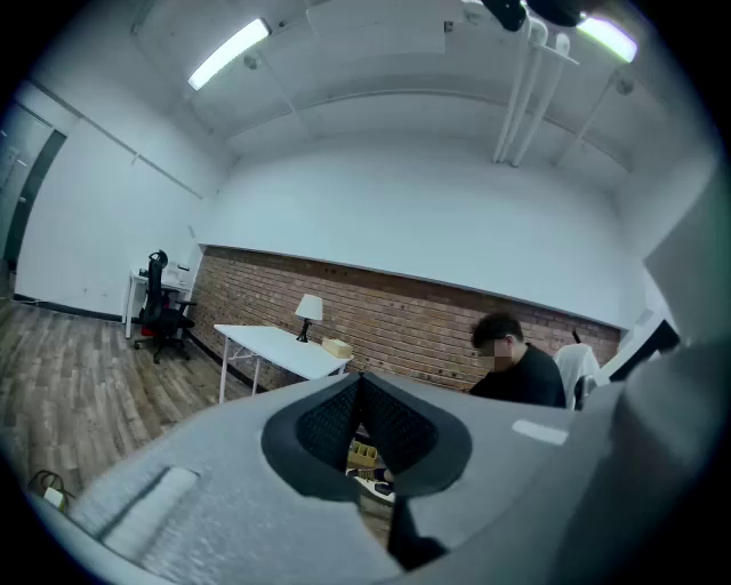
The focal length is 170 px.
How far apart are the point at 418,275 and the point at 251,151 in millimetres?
3312

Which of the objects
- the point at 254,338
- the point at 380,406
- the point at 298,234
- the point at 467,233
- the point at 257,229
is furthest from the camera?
the point at 257,229

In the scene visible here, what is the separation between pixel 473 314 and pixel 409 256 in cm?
67.0

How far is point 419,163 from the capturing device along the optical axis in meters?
1.395

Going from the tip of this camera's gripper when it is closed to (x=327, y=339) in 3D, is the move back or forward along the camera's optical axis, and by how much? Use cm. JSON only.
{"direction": "forward", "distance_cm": 110.7}

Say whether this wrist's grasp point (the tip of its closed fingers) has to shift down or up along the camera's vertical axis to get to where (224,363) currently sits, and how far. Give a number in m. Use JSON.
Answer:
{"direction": "down", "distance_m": 0.465}

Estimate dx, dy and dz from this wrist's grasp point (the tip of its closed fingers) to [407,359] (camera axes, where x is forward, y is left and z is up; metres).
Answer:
(1.123, -0.324, -0.473)

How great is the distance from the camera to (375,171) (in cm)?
148.1

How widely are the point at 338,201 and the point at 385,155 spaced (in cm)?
71.5

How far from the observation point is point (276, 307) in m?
1.588

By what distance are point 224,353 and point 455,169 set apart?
2.431m

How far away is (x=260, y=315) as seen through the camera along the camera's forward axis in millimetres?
1620

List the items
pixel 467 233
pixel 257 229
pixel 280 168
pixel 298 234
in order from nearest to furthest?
1. pixel 467 233
2. pixel 298 234
3. pixel 257 229
4. pixel 280 168

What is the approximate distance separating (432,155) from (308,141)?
1.647 meters

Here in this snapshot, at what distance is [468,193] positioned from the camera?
123.8 centimetres

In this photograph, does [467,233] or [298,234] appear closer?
[467,233]

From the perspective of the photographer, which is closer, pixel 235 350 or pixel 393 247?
pixel 393 247

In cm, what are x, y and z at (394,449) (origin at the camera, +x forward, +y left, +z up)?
(6.8, -1.6, -8.1)

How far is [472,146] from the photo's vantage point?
4.304ft

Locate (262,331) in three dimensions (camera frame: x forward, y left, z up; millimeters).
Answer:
(1156, 751, -312)

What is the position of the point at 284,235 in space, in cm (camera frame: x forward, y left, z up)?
(157.0, 76.9, 53.3)

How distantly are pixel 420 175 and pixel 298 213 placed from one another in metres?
1.228

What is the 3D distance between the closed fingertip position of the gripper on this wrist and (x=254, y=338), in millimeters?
1100

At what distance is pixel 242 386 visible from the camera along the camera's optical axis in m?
1.468

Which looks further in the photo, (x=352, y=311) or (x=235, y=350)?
(x=235, y=350)

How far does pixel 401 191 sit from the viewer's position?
1.375 m

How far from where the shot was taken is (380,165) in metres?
1.486
